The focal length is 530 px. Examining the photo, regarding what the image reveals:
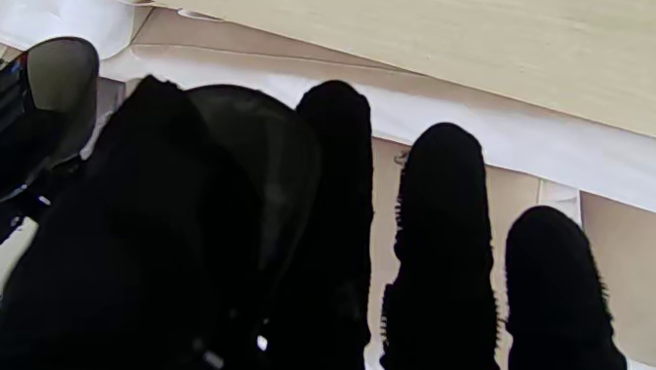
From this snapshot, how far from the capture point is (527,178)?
0.48 m

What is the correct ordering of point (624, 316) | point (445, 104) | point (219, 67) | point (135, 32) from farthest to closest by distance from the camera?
point (135, 32)
point (219, 67)
point (445, 104)
point (624, 316)

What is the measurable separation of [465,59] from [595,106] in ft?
0.38

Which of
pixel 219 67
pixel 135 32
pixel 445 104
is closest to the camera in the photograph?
pixel 445 104

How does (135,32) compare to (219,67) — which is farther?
(135,32)

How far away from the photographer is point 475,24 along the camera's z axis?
413 millimetres

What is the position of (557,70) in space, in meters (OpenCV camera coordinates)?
(0.182, -0.091, 0.426)

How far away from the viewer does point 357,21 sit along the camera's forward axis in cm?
50.5

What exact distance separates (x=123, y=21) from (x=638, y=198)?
79.1 centimetres

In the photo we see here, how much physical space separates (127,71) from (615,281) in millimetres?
699

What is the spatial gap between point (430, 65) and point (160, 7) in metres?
0.51

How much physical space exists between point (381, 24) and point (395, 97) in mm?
87

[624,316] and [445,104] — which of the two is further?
[445,104]

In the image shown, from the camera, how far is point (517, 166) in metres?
0.49

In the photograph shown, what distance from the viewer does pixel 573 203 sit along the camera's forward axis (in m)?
0.45

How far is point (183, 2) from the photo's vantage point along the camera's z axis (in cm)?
72.5

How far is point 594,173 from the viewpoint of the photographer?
0.46m

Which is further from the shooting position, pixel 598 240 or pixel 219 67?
pixel 219 67

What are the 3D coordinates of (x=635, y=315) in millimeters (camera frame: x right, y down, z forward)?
(233, 99, 417)

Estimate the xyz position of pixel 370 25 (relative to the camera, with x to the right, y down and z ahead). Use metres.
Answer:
(0.040, -0.151, 0.500)

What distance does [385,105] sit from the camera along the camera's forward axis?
21.95 inches

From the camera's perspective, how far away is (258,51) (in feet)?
2.17

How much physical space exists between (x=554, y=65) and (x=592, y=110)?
0.07 meters
